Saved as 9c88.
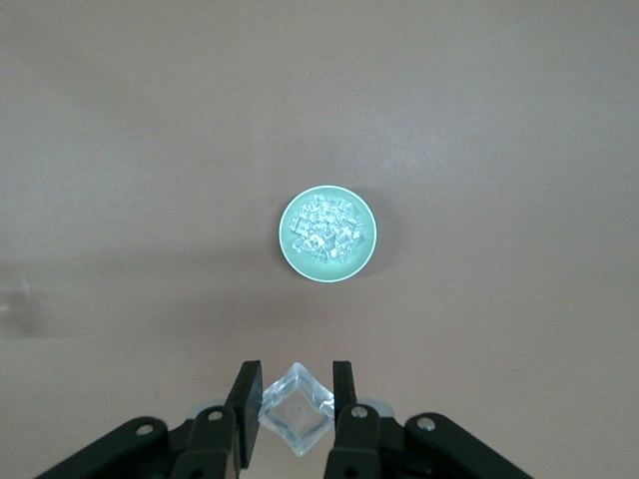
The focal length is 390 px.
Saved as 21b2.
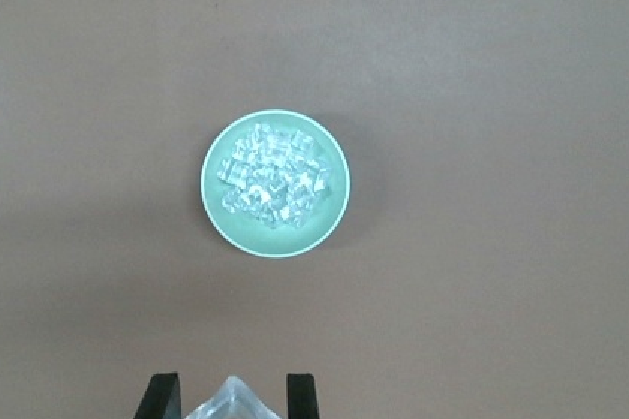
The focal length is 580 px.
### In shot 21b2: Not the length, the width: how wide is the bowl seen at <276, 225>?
Roughly 13.8 cm.

